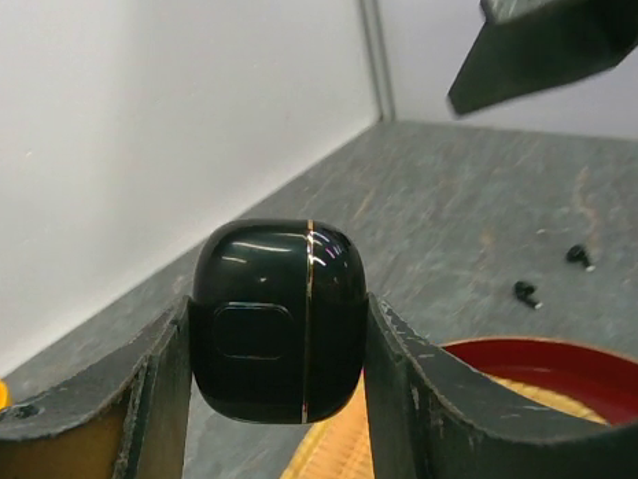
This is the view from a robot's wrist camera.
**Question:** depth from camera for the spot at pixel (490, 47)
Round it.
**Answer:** Close to 10 in.

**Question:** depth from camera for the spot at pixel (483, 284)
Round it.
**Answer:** Close to 21 in.

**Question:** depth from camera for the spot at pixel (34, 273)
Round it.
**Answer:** Close to 24 in.

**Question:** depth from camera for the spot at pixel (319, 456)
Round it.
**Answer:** Close to 14 in.

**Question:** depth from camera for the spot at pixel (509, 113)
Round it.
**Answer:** Close to 32 in.

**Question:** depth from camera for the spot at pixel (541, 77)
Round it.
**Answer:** Close to 10 in.

